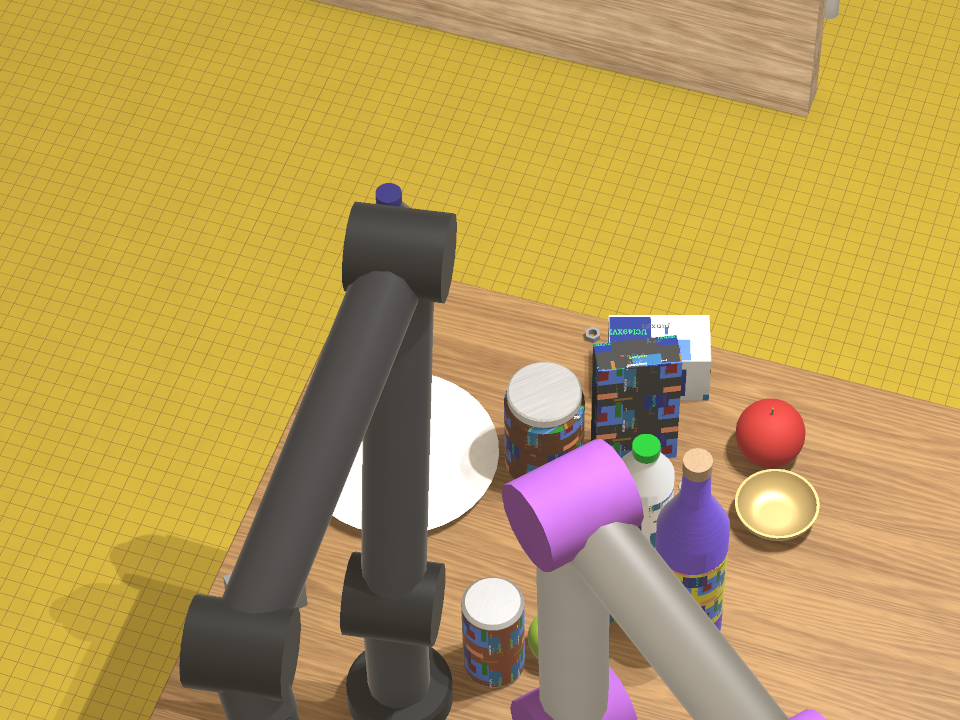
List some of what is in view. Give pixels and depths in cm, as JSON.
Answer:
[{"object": "jar", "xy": [542, 416], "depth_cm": 325.3}, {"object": "bottle", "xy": [696, 535], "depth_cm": 306.3}]

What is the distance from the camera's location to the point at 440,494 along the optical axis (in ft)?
10.98

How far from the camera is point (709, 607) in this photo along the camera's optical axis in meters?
3.16

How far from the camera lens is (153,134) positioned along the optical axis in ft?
15.44

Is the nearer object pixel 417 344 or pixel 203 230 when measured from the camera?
pixel 417 344

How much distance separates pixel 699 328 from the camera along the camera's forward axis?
3.40 meters

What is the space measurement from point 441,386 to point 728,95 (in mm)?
1437

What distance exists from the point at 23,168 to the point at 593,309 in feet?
3.04

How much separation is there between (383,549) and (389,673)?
190 mm

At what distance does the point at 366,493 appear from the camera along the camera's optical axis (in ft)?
9.63

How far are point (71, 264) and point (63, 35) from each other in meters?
0.48

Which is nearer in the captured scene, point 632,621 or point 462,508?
point 632,621

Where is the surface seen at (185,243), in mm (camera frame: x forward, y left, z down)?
(4570, 449, -178)

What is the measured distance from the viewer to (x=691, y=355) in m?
3.37

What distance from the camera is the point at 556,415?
3.25 meters

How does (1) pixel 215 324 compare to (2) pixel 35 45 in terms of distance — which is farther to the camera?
(2) pixel 35 45

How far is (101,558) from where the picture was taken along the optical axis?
4.22 metres

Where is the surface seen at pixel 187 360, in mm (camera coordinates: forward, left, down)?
(4432, 433, 1)
